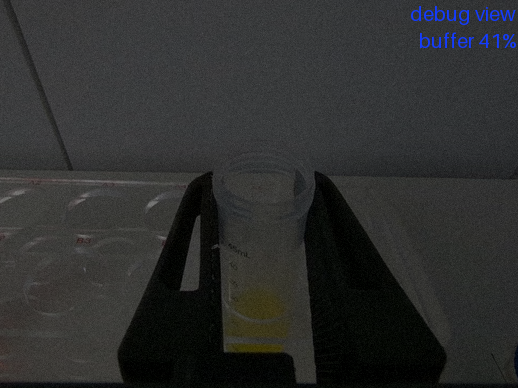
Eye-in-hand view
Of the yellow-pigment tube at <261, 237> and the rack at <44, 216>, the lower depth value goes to the yellow-pigment tube.
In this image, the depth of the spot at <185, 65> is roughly 25 cm.
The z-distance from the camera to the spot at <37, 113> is 26 cm.
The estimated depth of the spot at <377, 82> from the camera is 27 cm.
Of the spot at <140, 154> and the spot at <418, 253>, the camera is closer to the spot at <418, 253>.
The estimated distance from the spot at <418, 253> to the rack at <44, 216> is 26 cm.
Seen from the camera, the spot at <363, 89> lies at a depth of 27 cm.
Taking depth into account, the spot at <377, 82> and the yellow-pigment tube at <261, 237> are 20 cm apart.
